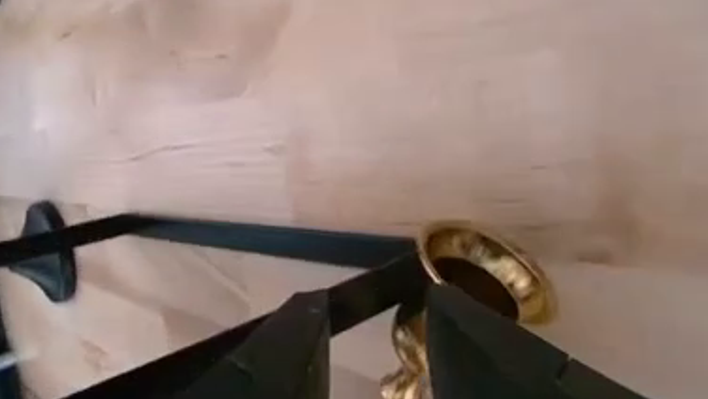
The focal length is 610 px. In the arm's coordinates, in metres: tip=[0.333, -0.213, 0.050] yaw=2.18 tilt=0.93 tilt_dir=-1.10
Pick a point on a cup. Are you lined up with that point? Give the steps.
Cup: pixel (481, 277)
Going straight down, the gripper lands at: (523, 267)
Gap right in the image ≈ -0.007 m
Gap up in the image ≈ -0.003 m
Image right, in the arm's axes = (cos(yaw), sin(yaw)) = (cos(2.18), sin(2.18)) = (-0.572, 0.820)
Image up, in the arm's axes = (-sin(yaw), cos(yaw)) = (-0.820, -0.572)
Move = gap right × image right + gap up × image up = -0.007 × (-0.572, 0.820) + (-0.003) × (-0.820, -0.572) = (0.006, -0.004) m
Target = tip + move = (0.333, -0.213) + (0.006, -0.004) = (0.339, -0.217) m
Distance to move = √(0.006² + (-0.004)²) = 0.007 m
Lined up (within 0.02 m)? 0.007 < 0.02, so yes
